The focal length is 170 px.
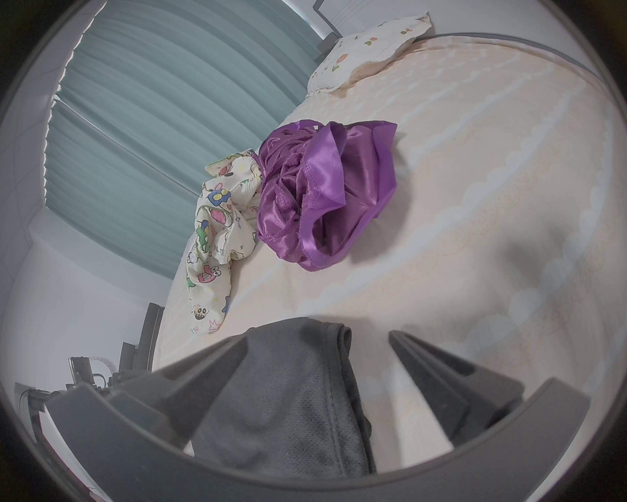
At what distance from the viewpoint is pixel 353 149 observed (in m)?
0.146

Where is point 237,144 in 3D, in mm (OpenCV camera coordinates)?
(-638, -896, 1208)

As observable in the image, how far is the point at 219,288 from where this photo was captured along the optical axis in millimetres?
251

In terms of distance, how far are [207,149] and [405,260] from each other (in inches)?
65.71

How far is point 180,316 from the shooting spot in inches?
19.64

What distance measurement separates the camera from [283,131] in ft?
0.812

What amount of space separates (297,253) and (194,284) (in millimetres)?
211

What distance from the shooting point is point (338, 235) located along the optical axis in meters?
0.119

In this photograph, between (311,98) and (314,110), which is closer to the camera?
(314,110)

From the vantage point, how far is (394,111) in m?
0.194

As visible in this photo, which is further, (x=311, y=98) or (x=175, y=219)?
(x=175, y=219)

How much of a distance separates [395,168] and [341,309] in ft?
0.489

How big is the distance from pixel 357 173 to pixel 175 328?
0.755 meters

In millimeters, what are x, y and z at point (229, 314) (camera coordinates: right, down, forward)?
(-137, 102, 251)

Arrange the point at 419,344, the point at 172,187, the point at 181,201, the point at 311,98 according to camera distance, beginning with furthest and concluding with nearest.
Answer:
the point at 181,201, the point at 172,187, the point at 311,98, the point at 419,344

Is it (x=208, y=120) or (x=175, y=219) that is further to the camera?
(x=175, y=219)

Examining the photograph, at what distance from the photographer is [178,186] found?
4.254ft

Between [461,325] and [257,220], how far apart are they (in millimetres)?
183

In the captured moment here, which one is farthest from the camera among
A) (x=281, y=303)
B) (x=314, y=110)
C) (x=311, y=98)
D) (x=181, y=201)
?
(x=181, y=201)

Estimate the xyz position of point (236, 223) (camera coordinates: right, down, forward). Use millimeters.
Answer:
(-117, -44, 244)

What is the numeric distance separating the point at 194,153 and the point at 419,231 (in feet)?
5.648

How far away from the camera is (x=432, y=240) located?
10.6cm

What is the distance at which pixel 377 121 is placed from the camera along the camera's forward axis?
6.26 inches
